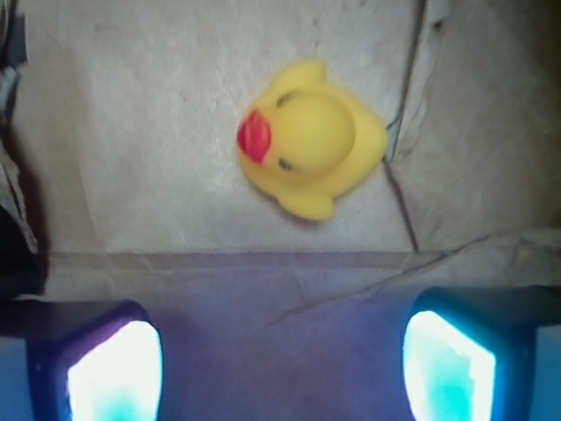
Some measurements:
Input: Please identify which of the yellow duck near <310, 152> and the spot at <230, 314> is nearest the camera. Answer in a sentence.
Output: The yellow duck near <310, 152> is the nearer one.
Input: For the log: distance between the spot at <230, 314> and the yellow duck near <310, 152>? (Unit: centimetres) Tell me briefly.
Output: roughly 4.9 centimeters
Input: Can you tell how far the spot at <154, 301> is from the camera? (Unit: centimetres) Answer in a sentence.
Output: It's about 8.3 centimeters away.
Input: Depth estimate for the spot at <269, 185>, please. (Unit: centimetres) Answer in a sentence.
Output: The depth is 7.3 centimeters.
